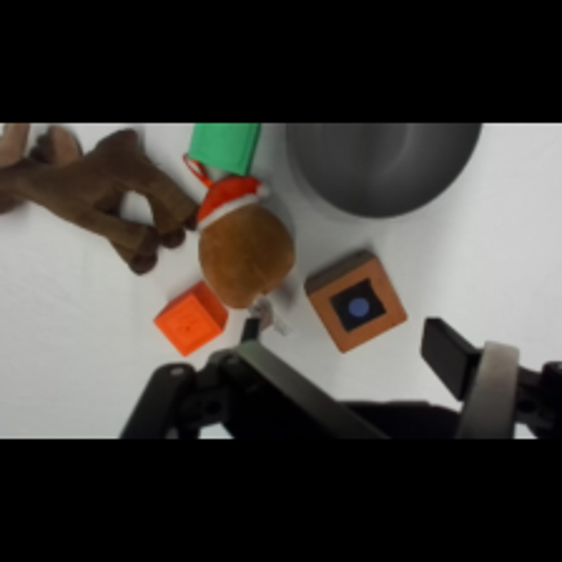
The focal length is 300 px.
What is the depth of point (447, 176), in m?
0.291
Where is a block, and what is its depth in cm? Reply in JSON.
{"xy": [355, 299], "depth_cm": 34.6}
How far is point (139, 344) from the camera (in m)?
0.398
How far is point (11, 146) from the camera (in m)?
0.270
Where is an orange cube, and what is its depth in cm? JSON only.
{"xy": [191, 319], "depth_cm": 33.8}
